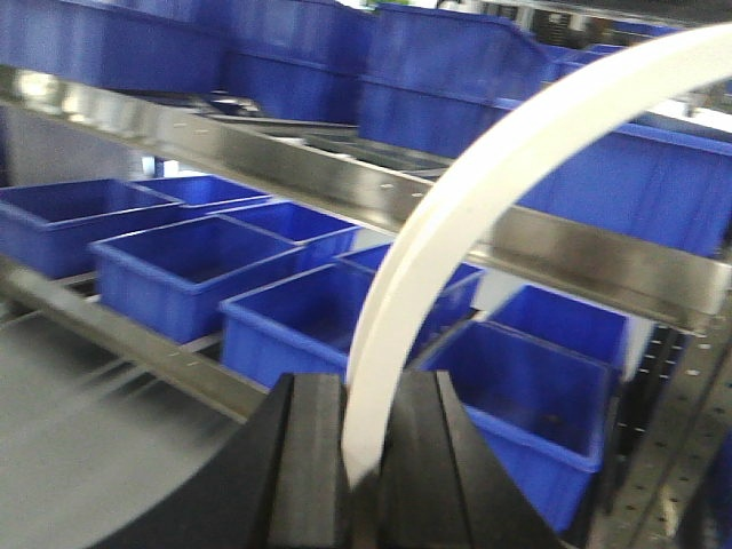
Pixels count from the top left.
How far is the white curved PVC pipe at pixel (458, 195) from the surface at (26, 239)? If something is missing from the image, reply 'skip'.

About 172 centimetres, straight-line.

